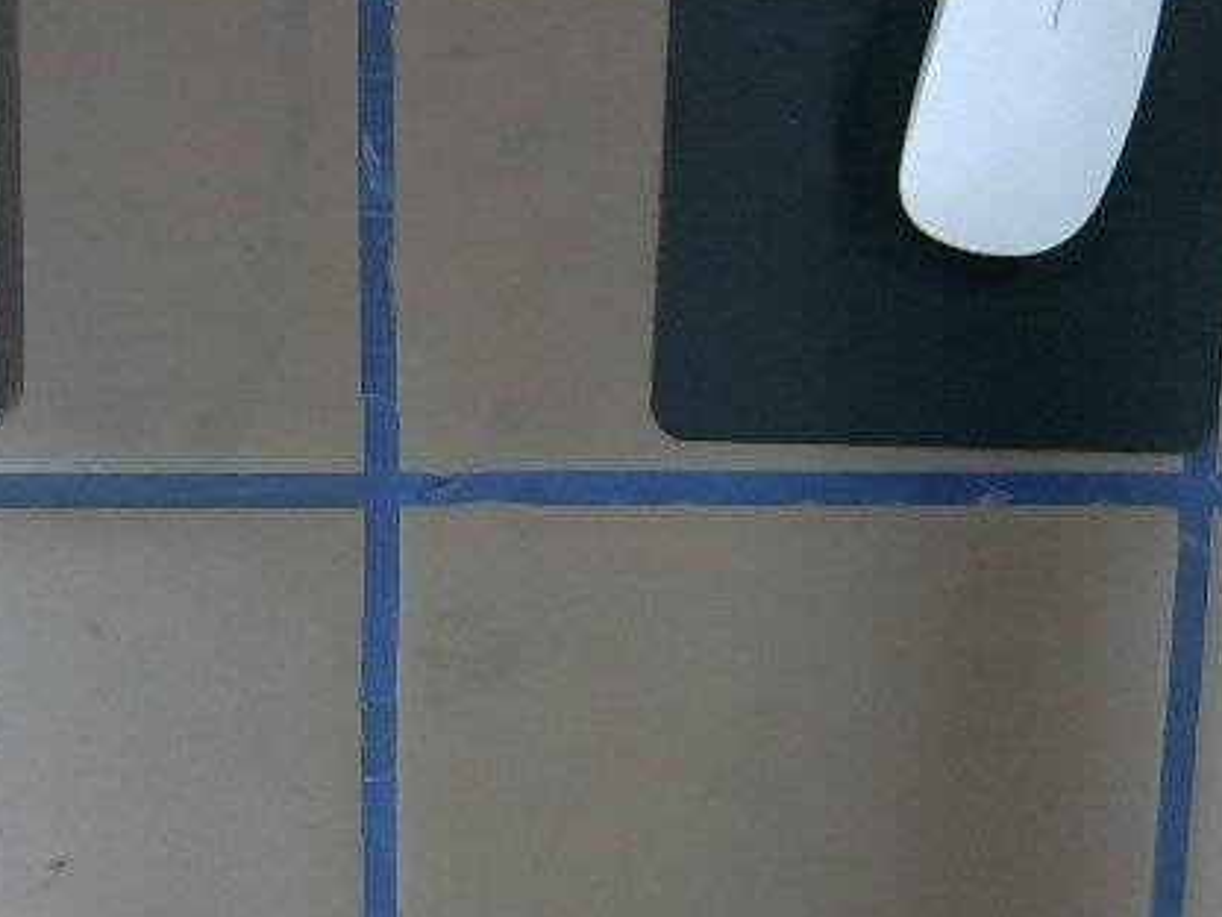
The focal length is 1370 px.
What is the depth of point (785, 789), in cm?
40.6
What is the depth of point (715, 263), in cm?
38.6
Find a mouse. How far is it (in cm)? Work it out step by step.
Position in the image: (1047, 16)
Edge pixels: (935, 19), (1143, 71)
Size in the image = √((1143 - 935)² + (71 - 19)²) = 214 px
True size ≈ 5.8 cm
Distance = focal length · true size / size in the image = 1370 · 5.8 / 214 = 37.1 cm
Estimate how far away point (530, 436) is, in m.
0.390
